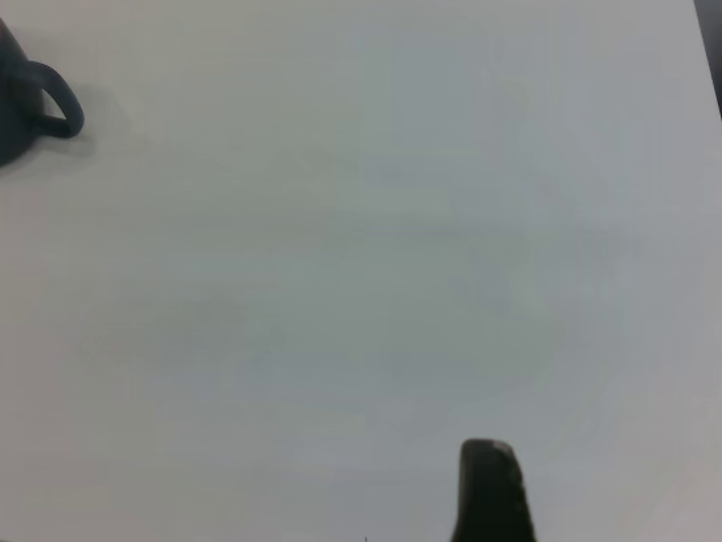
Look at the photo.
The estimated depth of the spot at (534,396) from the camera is 0.494 m.
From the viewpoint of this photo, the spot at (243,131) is 0.578 m away.
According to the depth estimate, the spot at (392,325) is 0.513 m from the camera.
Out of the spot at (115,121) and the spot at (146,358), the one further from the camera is the spot at (115,121).
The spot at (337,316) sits 0.515 m from the camera.
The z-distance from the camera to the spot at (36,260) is 0.526 m.
